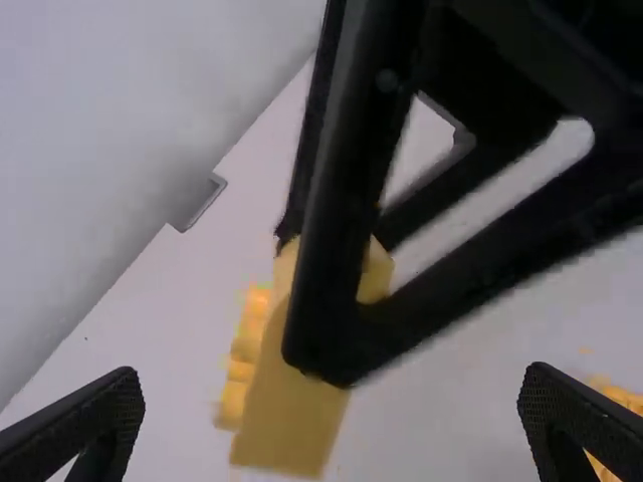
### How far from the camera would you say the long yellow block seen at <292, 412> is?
Approximately 8.2 cm.

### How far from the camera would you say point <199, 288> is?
Approximately 33.2 cm.

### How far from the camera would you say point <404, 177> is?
Approximately 31.4 cm.

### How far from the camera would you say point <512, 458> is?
Approximately 20.9 cm.

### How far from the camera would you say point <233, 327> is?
Approximately 30.3 cm.

